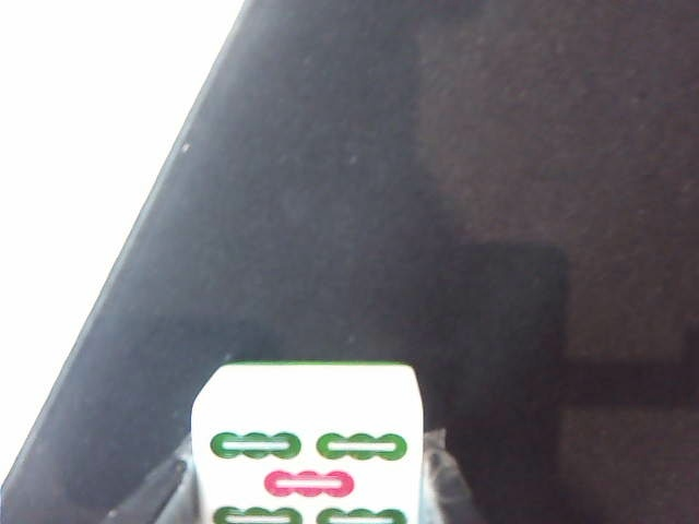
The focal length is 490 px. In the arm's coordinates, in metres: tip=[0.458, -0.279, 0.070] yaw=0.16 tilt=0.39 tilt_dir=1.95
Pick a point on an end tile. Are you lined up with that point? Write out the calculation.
End tile: pixel (308, 457)
Going straight down, the gripper lands at: (310, 461)
Gap right in the image ≈ 0.000 m
Gap up in the image ≈ 0.002 m
Image right, in the arm's axes = (cos(yaw), sin(yaw)) = (cos(0.16), sin(0.16)) = (0.987, 0.159)
Image up, in the arm's axes = (-sin(yaw), cos(yaw)) = (-0.159, 0.987)
Move = gap right × image right + gap up × image up = 0.000 × (0.987, 0.159) + 0.002 × (-0.159, 0.987) = (0.000, 0.002) m
Target = tip + move = (0.458, -0.279) + (0.000, 0.002) = (0.458, -0.277) m
Length of the move = √(0.000² + 0.002²) = 0.002 m
Lined up (within 0.02 m)? 0.002 < 0.02, so yes
